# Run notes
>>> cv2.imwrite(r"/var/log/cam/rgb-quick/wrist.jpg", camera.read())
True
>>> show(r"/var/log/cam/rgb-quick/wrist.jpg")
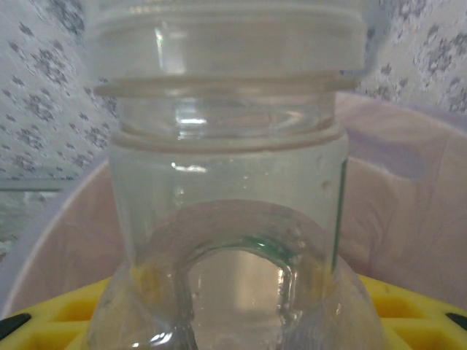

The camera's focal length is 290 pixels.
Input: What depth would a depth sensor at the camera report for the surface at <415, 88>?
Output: That's 13.9 inches.
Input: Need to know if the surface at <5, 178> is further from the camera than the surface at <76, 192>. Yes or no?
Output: Yes.
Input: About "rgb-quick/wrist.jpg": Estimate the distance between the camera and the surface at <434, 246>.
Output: About 7.8 inches from the camera.
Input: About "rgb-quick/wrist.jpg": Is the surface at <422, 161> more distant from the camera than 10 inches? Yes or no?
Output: No.
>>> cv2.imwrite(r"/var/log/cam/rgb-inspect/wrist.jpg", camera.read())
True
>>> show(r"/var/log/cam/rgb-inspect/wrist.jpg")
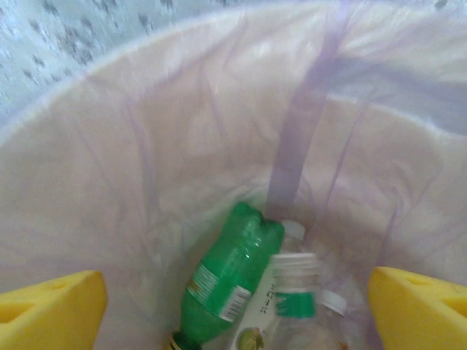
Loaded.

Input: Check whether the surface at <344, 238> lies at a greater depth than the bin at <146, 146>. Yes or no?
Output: Yes.
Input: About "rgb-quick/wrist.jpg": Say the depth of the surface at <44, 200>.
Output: The depth is 20.1 inches.
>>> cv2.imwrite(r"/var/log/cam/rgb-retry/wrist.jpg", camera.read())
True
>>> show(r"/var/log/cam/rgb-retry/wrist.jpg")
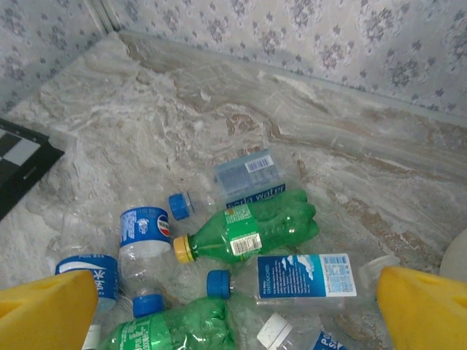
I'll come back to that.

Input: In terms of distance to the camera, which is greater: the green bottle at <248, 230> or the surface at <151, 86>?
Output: Farther: the surface at <151, 86>
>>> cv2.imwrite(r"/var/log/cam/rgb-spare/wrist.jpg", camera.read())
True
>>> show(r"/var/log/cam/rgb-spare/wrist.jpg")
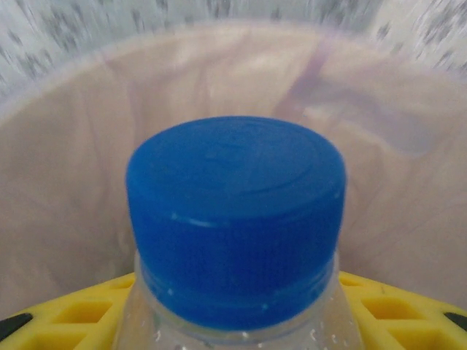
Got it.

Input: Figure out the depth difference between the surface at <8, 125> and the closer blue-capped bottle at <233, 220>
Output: 2.4 inches, approximately.
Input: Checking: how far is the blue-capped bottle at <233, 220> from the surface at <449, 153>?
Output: I'd say 6.2 inches.
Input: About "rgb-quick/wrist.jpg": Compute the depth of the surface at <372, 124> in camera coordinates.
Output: It's roughly 7.0 inches from the lens.
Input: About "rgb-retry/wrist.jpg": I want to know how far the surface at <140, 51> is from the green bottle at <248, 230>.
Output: 19.7 inches or so.
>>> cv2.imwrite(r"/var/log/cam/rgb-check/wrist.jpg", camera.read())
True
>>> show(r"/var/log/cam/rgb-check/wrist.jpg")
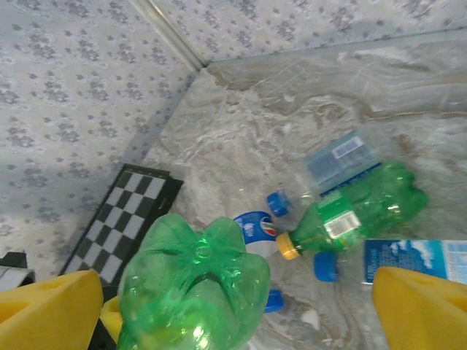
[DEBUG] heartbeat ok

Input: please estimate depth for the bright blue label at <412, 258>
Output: 9.4 inches, roughly.
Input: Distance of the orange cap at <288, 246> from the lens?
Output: It's roughly 12.7 inches from the lens.
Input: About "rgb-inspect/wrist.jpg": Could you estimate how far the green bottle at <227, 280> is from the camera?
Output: It's roughly 9.9 inches from the lens.
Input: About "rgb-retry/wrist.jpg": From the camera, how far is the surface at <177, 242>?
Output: About 12.3 inches.
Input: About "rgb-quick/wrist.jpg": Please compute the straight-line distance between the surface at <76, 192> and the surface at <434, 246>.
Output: I get 9.3 inches.
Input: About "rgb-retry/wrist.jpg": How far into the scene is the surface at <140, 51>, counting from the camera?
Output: I'd say 24.0 inches.
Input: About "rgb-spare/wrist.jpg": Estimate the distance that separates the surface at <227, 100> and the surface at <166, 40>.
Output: ~2.1 inches
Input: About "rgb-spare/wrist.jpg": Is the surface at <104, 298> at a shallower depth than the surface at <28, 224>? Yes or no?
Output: Yes.
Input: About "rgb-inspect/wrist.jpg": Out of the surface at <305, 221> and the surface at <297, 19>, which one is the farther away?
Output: The surface at <305, 221>, by depth.
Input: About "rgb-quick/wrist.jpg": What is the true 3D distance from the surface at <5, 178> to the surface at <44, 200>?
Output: approx 4.8 inches
